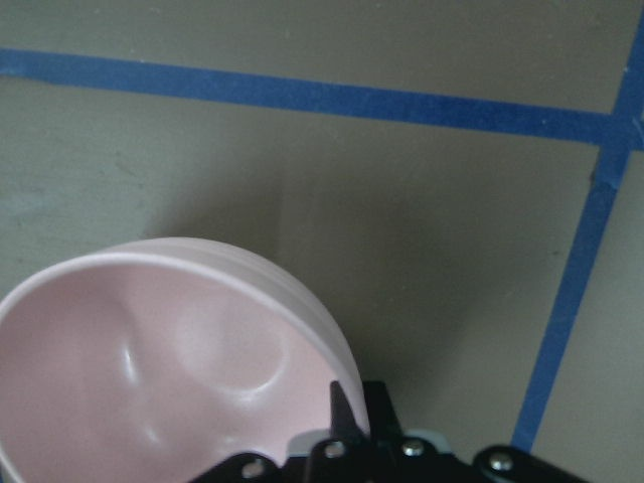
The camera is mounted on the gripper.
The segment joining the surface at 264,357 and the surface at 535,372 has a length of 110 millimetres.
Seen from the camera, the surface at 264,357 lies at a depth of 187 millimetres.
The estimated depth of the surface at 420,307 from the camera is 181 millimetres.
